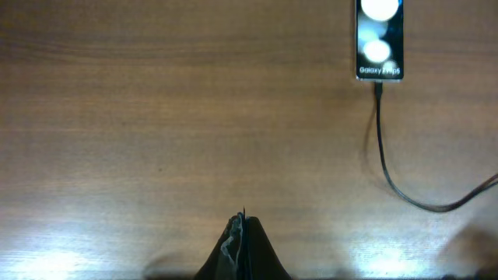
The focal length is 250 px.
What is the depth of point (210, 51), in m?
0.37
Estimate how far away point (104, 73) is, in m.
0.36
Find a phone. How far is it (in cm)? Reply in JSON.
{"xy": [379, 12], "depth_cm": 37.6}
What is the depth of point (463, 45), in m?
0.38
